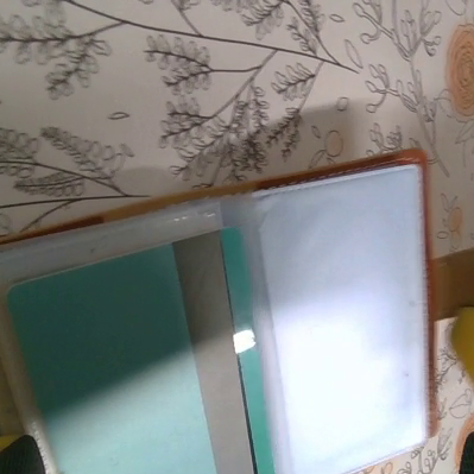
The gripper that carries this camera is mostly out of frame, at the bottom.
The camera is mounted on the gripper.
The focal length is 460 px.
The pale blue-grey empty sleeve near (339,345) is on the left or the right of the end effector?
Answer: right
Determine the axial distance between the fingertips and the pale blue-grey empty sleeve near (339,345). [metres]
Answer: 0.046
